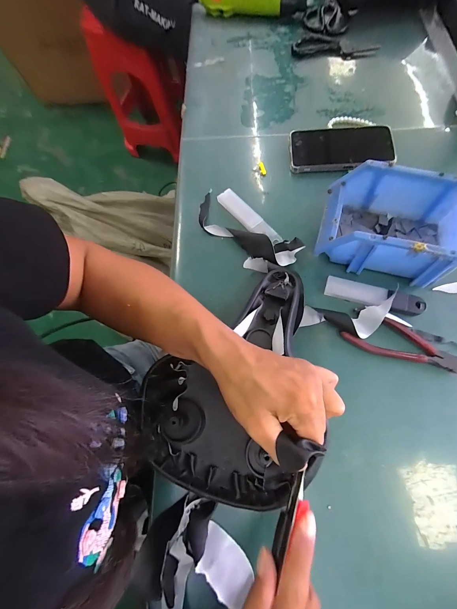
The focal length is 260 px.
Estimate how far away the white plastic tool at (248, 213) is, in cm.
38.1
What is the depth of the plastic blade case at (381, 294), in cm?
34.2
